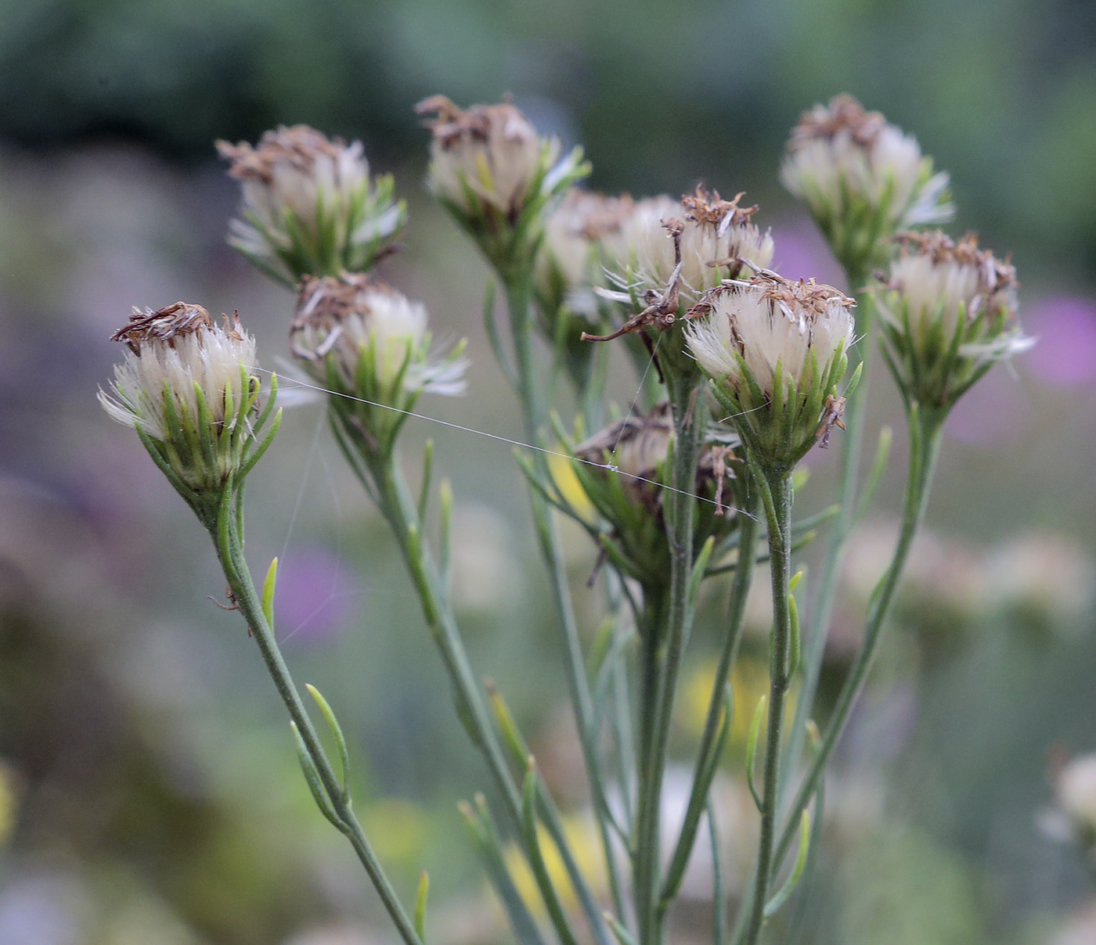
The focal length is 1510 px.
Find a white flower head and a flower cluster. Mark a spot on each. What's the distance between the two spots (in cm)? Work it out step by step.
White flower head: at (775, 358), depth ≈ 9.1 cm
Flower cluster: at (191, 397), depth ≈ 9.3 cm
Offset across the image ≈ 3.6 cm
Depth offset = 9.3 - 9.1 = 0.2 cm
Total distance = √(offset across the image² + depth offset²) = √(3.6² + 0.2²) = 3.6 cm
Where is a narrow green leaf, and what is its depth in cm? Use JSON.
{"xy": [337, 737], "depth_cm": 9.4}
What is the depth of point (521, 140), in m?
0.124
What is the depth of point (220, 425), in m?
0.095
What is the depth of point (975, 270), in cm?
11.2
